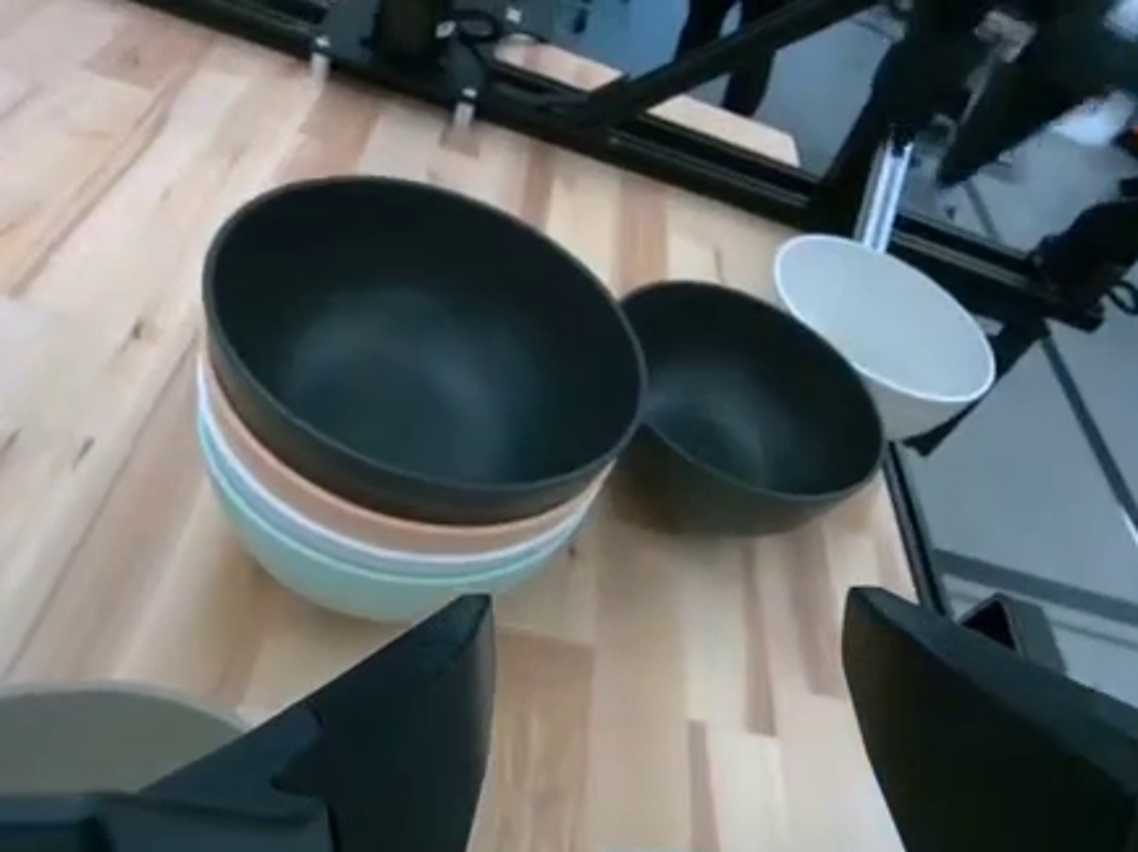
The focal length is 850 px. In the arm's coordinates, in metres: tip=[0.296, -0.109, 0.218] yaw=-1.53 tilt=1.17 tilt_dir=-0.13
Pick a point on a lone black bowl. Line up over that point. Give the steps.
Lone black bowl: at (751, 397)
Going straight down, the gripper lands: below the image
Gap right in the image ≈ 0.154 m
Gap up in the image ≈ 0.312 m
Image right, in the arm's axes = (cos(yaw), sin(yaw)) = (cos(-1.53), sin(-1.53)) = (0.041, -0.999)
Image up, in the arm's axes = (-sin(yaw), cos(yaw)) = (0.999, 0.041)
Move = gap right × image right + gap up × image up = 0.154 × (0.041, -0.999) + 0.312 × (0.999, 0.041) = (0.318, -0.141) m
Target = tip + move = (0.296, -0.109) + (0.318, -0.141) = (0.614, -0.250) m
Distance to move = √(0.318² + (-0.141)²) = 0.348 m
Lined up already (within 0.02 m)? 0.348 ≥ 0.02, so no
